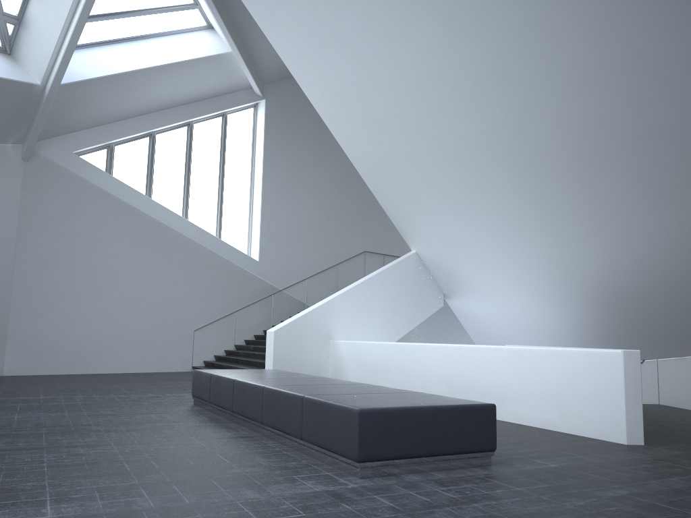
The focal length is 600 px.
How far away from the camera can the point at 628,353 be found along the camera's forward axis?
7075mm

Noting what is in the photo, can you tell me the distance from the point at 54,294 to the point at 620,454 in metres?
14.5

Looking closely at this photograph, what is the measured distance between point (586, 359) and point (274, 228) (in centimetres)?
1500

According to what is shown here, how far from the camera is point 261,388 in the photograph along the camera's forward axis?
7.05 metres

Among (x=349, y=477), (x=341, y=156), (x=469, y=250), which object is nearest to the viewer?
(x=349, y=477)

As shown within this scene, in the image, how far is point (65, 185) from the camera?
1646 cm

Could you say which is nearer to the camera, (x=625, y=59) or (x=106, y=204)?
(x=625, y=59)

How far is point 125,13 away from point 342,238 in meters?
11.2

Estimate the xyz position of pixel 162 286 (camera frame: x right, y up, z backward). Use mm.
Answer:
(-5547, -851, -18185)

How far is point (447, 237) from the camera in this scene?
1492cm

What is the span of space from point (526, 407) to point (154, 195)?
46.4ft

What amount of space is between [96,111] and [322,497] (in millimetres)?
15152

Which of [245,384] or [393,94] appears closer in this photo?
[245,384]

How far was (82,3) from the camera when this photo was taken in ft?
42.0

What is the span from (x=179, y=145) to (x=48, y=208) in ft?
16.2

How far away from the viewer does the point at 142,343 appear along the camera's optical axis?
17.6 m

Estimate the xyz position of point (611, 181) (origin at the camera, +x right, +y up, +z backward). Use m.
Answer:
(3.91, 1.14, -8.80)

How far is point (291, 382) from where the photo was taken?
773 cm

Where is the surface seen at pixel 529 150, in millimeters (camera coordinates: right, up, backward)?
(2967, 1747, -9654)

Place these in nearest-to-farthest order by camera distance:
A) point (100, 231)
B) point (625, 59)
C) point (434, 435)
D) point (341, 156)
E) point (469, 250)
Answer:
1. point (434, 435)
2. point (625, 59)
3. point (469, 250)
4. point (100, 231)
5. point (341, 156)

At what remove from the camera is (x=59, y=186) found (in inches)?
643

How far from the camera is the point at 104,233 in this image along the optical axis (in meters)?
17.1

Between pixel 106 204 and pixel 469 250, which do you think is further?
pixel 106 204
